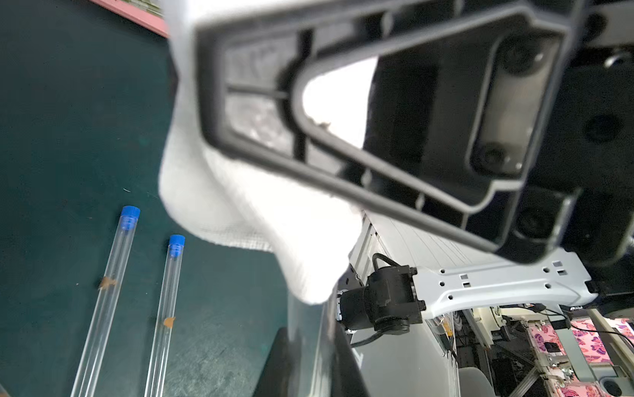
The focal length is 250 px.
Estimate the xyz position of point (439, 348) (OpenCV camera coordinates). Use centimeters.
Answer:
(35.5, 41.1, 75.6)

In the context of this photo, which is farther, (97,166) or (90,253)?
(97,166)

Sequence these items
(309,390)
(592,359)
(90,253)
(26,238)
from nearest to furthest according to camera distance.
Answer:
(309,390) < (26,238) < (90,253) < (592,359)

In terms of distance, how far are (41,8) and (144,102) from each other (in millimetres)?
123

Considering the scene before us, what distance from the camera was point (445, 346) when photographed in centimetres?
79.9

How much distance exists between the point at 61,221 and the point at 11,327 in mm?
79

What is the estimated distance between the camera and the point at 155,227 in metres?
0.27

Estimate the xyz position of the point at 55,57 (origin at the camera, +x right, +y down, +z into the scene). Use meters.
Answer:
(-0.274, -0.138, 0.255)

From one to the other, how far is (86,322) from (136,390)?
0.07 meters

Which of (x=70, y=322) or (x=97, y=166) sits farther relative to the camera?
(x=97, y=166)

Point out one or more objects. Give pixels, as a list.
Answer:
- white cloth (246, 214)

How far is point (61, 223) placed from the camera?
210 mm

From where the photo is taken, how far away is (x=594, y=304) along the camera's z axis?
30.5 centimetres

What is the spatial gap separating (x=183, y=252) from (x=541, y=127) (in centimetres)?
30.8

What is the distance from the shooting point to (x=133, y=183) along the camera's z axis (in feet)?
0.88

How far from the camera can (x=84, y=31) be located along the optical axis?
11.41 inches

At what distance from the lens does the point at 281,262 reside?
0.06 m

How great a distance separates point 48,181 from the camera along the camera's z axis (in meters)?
0.21
